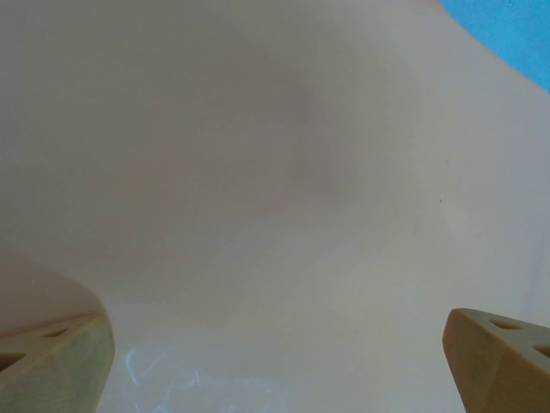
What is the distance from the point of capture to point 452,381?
0.193 metres

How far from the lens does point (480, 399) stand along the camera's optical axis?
79 millimetres

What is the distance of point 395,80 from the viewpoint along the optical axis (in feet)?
0.453

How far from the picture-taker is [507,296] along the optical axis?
8.30 inches

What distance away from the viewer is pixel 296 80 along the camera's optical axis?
0.115 m

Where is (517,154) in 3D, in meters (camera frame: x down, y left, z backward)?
(-0.029, -0.144, -0.193)

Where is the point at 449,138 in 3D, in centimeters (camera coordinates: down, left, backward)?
(-3.1, -8.6, -16.1)

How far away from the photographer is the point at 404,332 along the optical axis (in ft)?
0.539

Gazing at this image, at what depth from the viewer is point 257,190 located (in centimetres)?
11.4

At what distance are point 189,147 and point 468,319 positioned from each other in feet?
0.291

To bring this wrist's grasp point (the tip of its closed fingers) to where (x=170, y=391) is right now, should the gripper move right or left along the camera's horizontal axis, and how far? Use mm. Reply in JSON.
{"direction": "left", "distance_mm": 34}

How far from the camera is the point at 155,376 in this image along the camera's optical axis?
0.345ft

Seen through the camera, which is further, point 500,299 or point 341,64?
point 500,299

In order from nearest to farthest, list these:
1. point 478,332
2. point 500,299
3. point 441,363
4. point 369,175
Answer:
point 478,332, point 369,175, point 441,363, point 500,299

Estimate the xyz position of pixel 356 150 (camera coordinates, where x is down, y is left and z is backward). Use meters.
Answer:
(-0.021, -0.034, -0.133)

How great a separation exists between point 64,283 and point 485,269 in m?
0.208

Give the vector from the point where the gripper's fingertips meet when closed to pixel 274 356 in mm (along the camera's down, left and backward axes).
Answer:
(24, 0, -33)

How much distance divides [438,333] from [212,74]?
0.563 ft

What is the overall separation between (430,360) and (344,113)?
0.465 feet

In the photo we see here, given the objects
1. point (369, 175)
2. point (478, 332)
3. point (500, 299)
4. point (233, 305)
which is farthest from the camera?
point (500, 299)

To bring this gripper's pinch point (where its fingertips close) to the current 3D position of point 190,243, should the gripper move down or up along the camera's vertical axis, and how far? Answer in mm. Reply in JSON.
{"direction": "up", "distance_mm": 22}

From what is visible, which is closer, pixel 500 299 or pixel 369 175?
pixel 369 175

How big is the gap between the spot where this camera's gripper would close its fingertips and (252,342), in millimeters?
33

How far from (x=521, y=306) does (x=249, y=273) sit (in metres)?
0.210

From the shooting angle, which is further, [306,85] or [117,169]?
[306,85]

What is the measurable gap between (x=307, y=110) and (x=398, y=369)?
0.135 meters

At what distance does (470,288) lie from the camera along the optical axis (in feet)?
0.617
